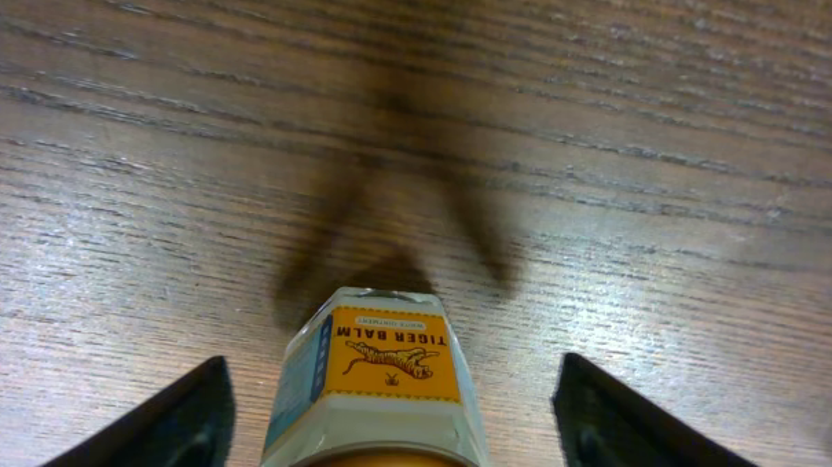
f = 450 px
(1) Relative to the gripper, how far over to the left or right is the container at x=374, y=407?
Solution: 0.003 m to the left.
